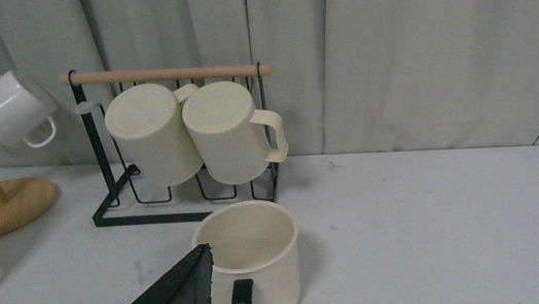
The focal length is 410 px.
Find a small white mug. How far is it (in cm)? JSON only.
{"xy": [26, 105], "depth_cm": 48.1}
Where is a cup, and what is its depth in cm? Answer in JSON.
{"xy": [250, 236], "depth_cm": 43.2}
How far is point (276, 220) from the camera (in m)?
0.41
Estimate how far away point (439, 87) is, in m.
0.58
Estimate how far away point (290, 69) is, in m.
0.55
